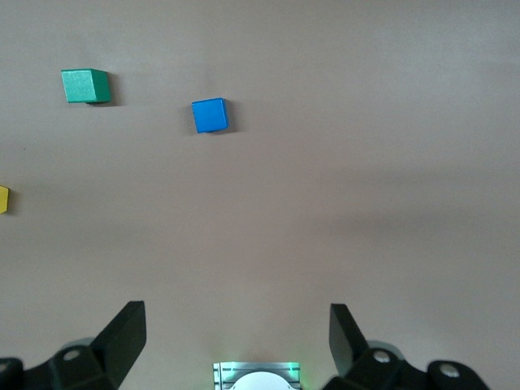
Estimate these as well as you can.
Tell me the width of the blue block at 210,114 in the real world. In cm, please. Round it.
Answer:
That'd be about 5 cm.
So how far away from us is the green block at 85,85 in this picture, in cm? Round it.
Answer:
Looks like 49 cm.
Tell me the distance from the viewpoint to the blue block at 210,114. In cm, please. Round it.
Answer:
I'd say 51 cm.
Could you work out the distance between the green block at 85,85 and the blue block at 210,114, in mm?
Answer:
About 200 mm.
